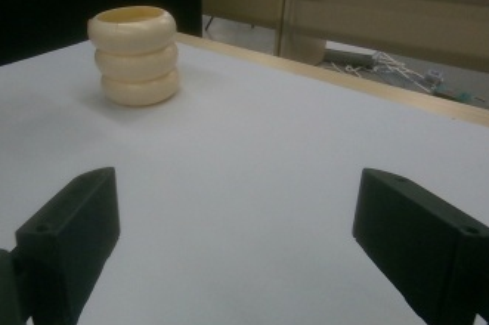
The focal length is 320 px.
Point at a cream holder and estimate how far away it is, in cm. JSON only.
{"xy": [132, 31], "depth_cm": 33.9}
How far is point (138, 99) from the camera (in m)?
0.38
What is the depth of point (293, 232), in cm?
23.8
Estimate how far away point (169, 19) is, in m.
0.36
